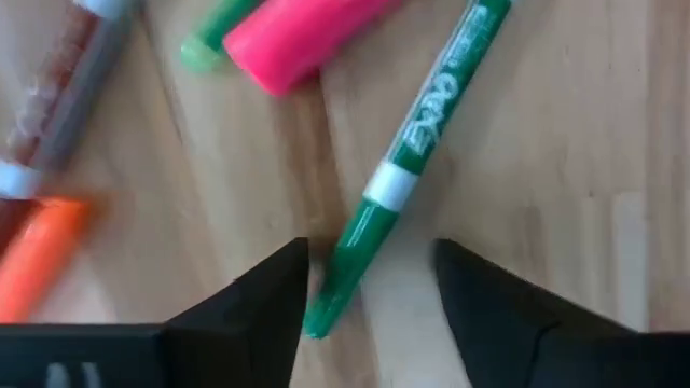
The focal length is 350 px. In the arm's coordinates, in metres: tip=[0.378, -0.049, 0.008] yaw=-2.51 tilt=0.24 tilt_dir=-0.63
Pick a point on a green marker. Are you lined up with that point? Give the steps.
Green marker: pixel (404, 178)
Going straight down, the gripper lands at: (380, 257)
Offset right in the image ≈ 0.007 m
Offset up in the image ≈ 0.026 m
Image right, in the arm's axes = (cos(yaw), sin(yaw)) = (cos(-2.51), sin(-2.51)) = (-0.807, -0.590)
Image up, in the arm's axes = (-sin(yaw), cos(yaw)) = (0.590, -0.807)
Move = offset right × image right + offset up × image up = 0.007 × (-0.807, -0.590) + 0.026 × (0.590, -0.807) = (0.010, -0.025) m
New position = tip + move = (0.378, -0.049) + (0.010, -0.025) = (0.388, -0.074) m
Distance to move = √(0.010² + (-0.025)²) = 0.027 m
Lined up (within 0.02 m)? 0.027 ≥ 0.02, so no
